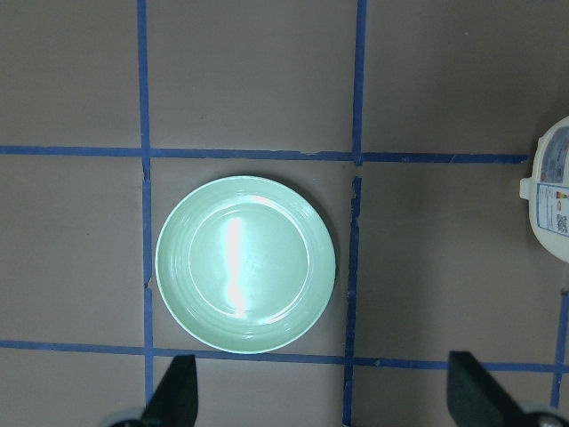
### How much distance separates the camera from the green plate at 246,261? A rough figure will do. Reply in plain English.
Measured from the camera, the green plate at 246,261 is 0.48 metres away.

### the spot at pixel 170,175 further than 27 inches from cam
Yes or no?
no

